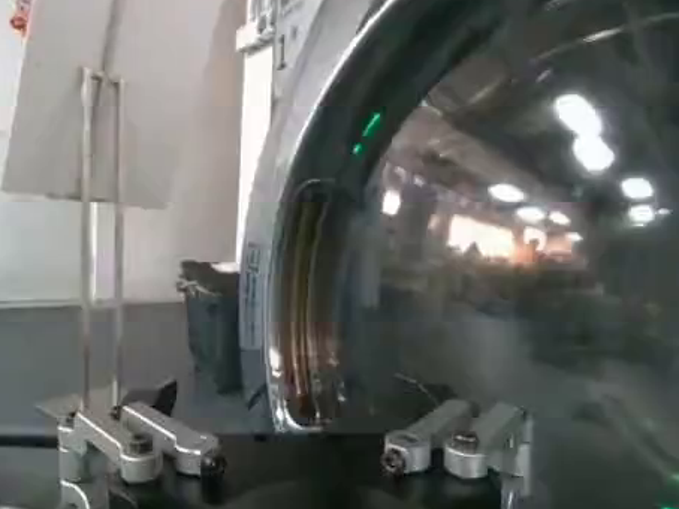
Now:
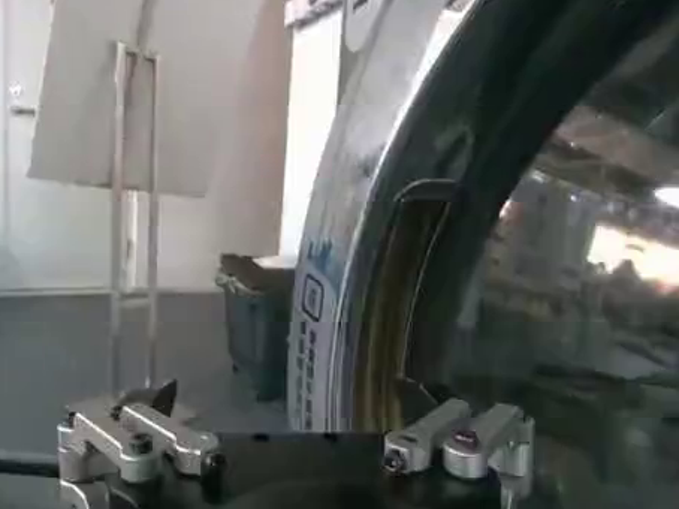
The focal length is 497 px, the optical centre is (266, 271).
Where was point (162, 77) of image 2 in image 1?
[125, 99]
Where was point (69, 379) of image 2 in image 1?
[37, 383]
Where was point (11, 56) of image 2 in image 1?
out of view
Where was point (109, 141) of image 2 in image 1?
[77, 156]
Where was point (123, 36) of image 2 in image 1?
[89, 61]
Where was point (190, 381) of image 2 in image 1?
[155, 380]
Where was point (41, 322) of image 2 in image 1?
[3, 333]
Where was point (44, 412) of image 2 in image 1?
[16, 412]
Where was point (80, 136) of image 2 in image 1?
[50, 152]
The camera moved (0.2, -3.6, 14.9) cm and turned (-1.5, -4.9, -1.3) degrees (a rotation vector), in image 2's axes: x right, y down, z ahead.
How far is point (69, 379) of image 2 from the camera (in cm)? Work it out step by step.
In image 1: (37, 383)
Lens distortion: small
Corrected for the turn = (37, 383) rotated by (1.5, 4.9, 1.3) degrees = (86, 361)
Parallax in y = 361 - 379 = -18 px
Pixels from centre = 361 - 271 = 90 px
Depth = (focal length * move down - pixels from centre * move ahead) / parallax = (497 * (-3.6) - 90 * 14.9) / (-18) = (-1789.2 - 1341) / (-18) = -3130.2 / (-18) = 173.9 cm
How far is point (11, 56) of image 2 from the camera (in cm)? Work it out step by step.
In image 1: out of view, so can't triangulate
Depth ≈ 278.0 cm
